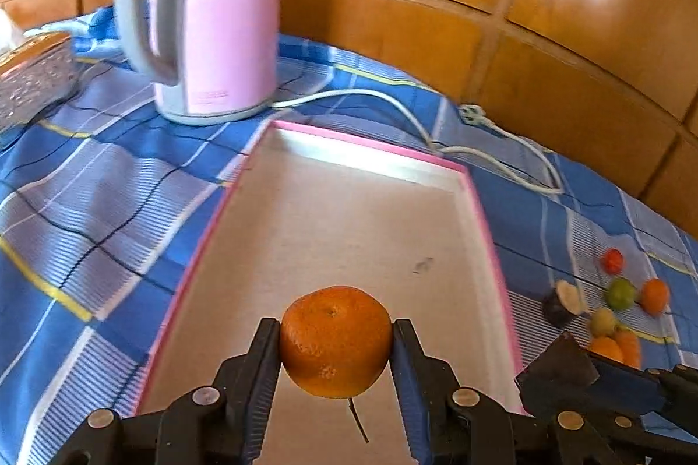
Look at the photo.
Let's figure out how wide the orange mandarin at (335,341) is.
A. 36 mm B. 71 mm
A.
Distance from camera: which is greater, the tray at (243,200) or the orange mandarin at (335,341)?
A. the orange mandarin B. the tray
B.
Could you tell me how far apart the orange mandarin at (335,341) and the pink kettle at (215,8) really are?
A. 627 mm B. 306 mm C. 1285 mm
B.
